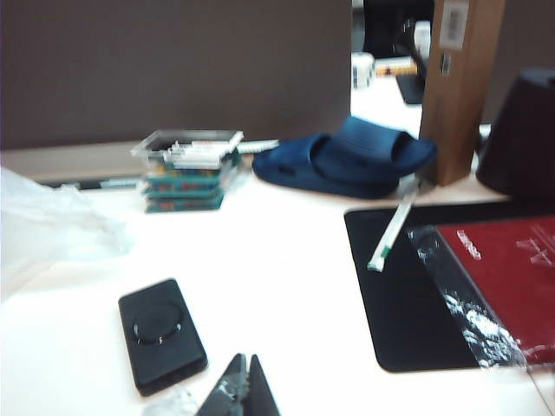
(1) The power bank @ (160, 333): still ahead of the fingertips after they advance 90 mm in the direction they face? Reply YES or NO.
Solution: YES
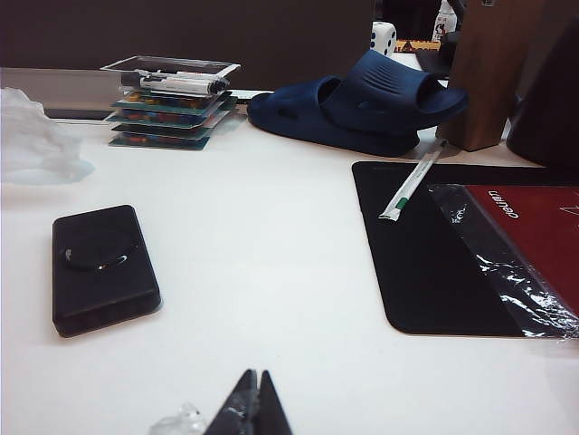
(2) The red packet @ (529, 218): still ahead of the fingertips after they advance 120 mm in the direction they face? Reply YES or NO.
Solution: YES
